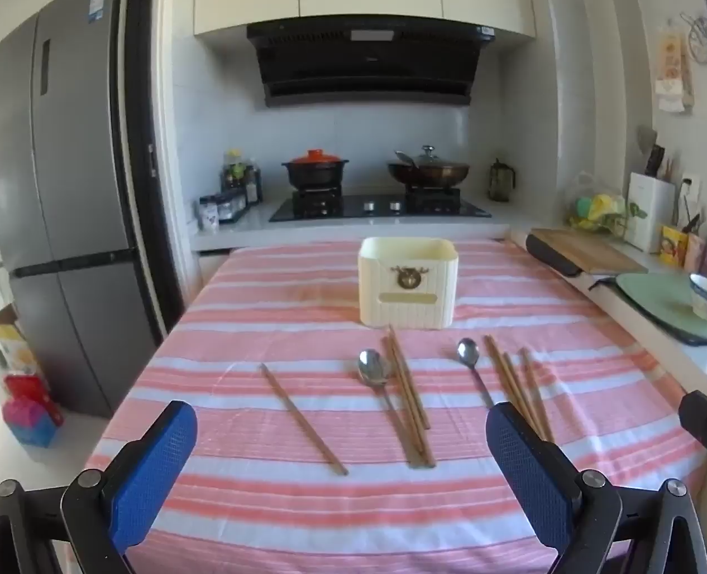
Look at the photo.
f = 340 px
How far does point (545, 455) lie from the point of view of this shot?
Maybe 7cm.
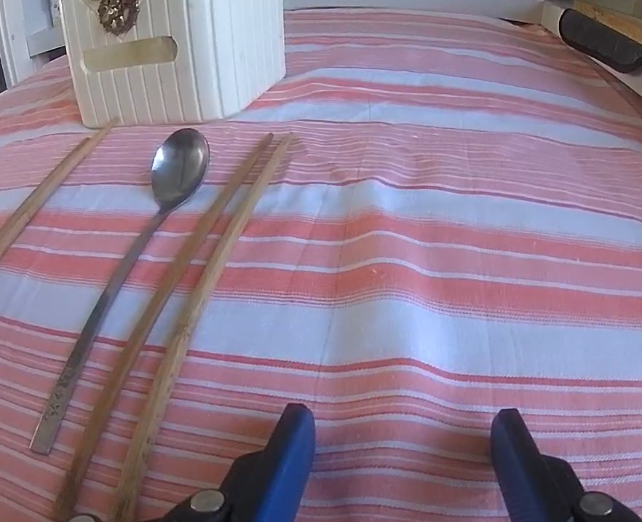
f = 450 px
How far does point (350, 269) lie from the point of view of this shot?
Maybe 17cm.
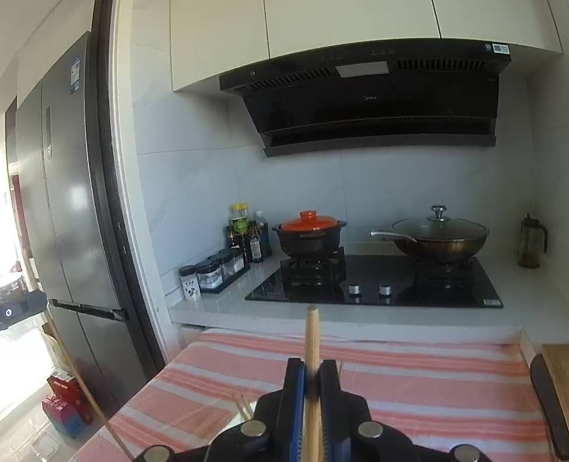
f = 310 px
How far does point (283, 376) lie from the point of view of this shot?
Maybe 63cm.
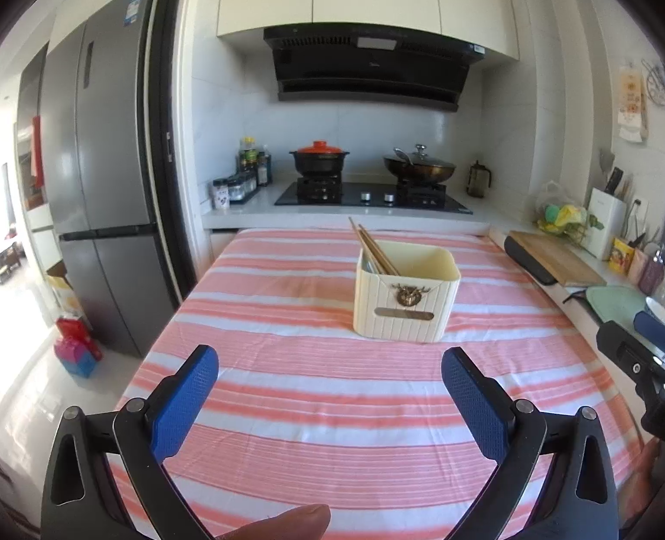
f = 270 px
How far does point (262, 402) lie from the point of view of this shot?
Maybe 32cm.
